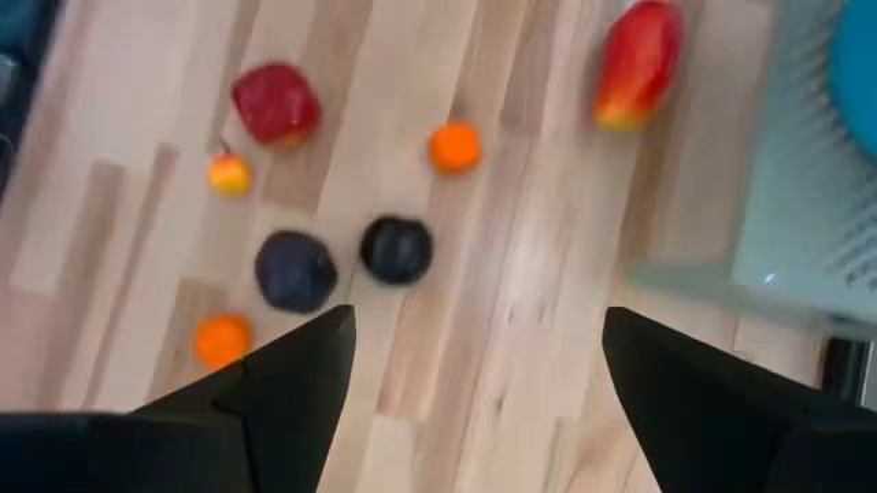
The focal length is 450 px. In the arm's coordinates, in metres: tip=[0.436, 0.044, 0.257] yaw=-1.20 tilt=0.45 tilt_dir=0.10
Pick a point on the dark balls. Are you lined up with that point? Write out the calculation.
Dark balls: pixel (398, 249)
Where the gripper would land: (411, 295)
Offset right in the image ≈ -0.014 m
Offset up in the image ≈ 0.034 m
Image right, in the arm's axes = (cos(yaw), sin(yaw)) = (cos(-1.20), sin(-1.20)) = (0.362, -0.932)
Image up, in the arm's axes = (-sin(yaw), cos(yaw)) = (0.932, 0.362)
Move = offset right × image right + offset up × image up = -0.014 × (0.362, -0.932) + 0.034 × (0.932, 0.362) = (0.027, 0.025) m
Goal = tip + move = (0.436, 0.044) + (0.027, 0.025) = (0.463, 0.069) m
Distance to move = √(0.027² + 0.025²) = 0.037 m
Lined up (within 0.02 m)? 0.037 ≥ 0.02, so no
